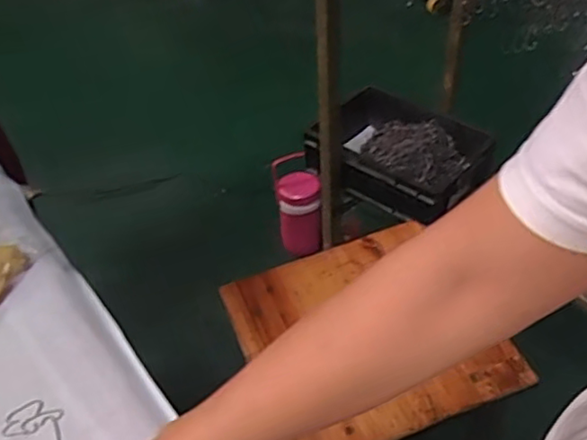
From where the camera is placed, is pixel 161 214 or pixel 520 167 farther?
pixel 161 214

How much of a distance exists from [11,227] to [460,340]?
0.522 meters

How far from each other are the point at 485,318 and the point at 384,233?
546 millimetres

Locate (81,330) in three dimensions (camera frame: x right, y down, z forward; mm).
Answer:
(-198, 104, 595)

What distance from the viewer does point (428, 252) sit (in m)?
0.345

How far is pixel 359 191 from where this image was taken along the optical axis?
1.313 meters

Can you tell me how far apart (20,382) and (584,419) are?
459 millimetres

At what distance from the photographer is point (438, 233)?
349 mm

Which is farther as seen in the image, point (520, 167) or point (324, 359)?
point (324, 359)

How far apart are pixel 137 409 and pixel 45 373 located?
97 mm

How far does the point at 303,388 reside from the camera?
354 millimetres

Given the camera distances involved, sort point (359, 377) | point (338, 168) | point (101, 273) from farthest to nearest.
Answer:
point (101, 273)
point (338, 168)
point (359, 377)

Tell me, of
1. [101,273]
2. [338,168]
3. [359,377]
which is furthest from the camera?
[101,273]

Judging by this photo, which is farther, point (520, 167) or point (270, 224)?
point (270, 224)

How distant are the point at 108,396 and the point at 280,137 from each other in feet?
4.604

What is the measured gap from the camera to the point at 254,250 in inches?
77.15

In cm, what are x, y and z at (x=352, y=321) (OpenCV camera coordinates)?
(3.4, 5.8, 35.1)

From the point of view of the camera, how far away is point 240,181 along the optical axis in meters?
1.905

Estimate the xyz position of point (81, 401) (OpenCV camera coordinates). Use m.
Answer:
(-0.180, 0.156, 0.538)

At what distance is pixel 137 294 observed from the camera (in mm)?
1927

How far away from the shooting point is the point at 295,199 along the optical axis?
156.7 centimetres

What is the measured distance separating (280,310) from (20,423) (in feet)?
1.169

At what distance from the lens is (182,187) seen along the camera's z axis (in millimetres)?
1906
